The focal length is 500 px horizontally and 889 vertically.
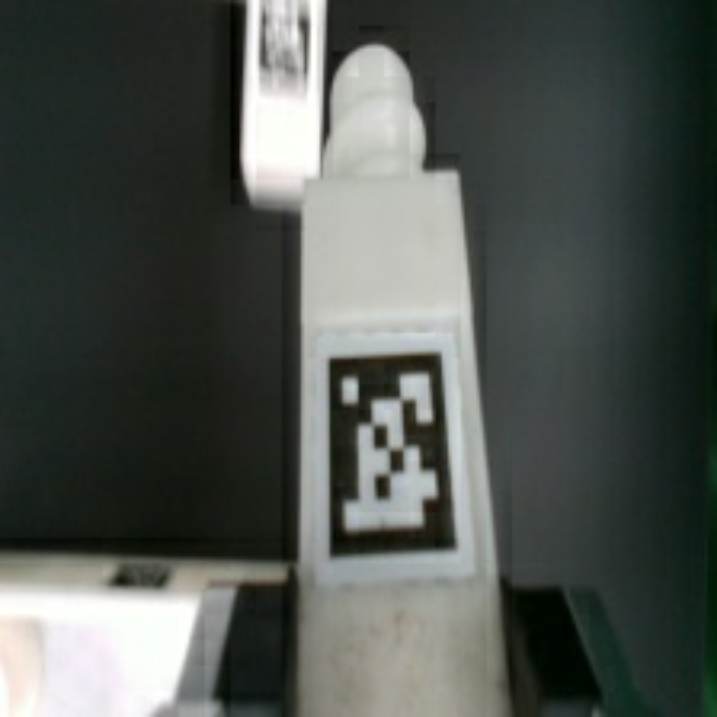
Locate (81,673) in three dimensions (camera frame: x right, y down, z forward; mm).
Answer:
(-118, 75, 211)

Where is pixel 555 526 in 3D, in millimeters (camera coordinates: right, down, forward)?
(90, 46, 237)

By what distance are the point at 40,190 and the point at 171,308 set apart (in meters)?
0.060

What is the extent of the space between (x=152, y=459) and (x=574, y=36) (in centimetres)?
22.1

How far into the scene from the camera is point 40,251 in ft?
0.698

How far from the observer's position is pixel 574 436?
0.239 meters

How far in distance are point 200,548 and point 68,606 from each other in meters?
0.054

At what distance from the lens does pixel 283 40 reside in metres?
0.194

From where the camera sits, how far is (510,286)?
236 mm

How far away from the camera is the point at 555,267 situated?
23.9cm

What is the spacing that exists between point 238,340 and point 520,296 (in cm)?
13.0

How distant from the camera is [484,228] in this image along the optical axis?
0.235m

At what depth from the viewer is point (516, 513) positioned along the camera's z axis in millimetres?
235

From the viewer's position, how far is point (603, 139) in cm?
24.1

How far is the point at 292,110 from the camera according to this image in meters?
0.194

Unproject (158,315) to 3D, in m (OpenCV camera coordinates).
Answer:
(-0.088, -0.009, 0.218)

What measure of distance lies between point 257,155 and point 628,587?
20.3 centimetres

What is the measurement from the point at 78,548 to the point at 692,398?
284 millimetres
